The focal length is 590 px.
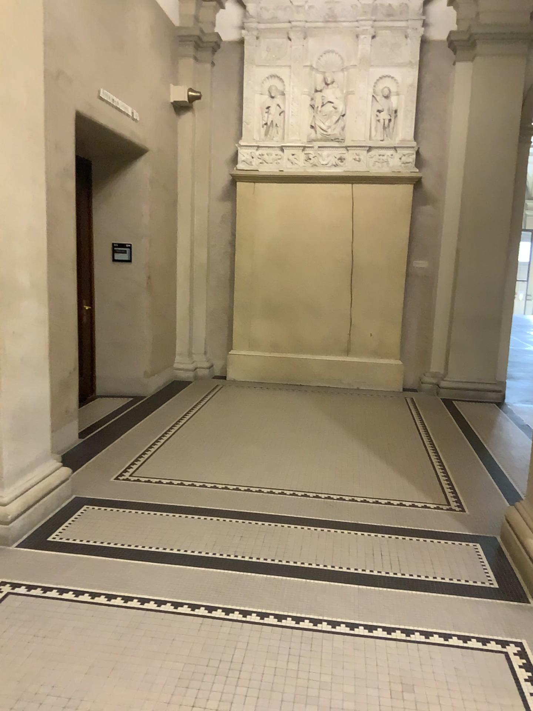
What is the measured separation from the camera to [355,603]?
2770mm

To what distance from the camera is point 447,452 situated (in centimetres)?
496

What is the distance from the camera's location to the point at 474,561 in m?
3.21

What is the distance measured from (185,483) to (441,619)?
6.77 feet

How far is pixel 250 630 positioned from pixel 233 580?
1.40 feet

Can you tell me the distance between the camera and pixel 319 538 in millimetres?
3416

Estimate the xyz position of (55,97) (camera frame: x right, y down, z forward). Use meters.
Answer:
(-1.36, -1.62, 3.83)

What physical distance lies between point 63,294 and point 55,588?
2.40 m

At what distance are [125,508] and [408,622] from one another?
1890 millimetres

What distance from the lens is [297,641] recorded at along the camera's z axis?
244 cm

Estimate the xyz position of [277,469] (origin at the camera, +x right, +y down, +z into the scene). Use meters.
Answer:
(0.09, 0.93, 4.54)

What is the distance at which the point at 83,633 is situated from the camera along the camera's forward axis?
98.1 inches

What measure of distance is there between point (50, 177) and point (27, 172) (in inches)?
41.2

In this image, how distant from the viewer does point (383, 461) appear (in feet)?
15.6

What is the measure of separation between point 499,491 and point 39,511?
309 cm

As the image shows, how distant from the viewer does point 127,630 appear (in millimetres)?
2523

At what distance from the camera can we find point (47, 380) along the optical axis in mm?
3936

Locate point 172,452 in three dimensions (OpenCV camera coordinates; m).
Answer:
(-0.75, 0.85, 4.78)
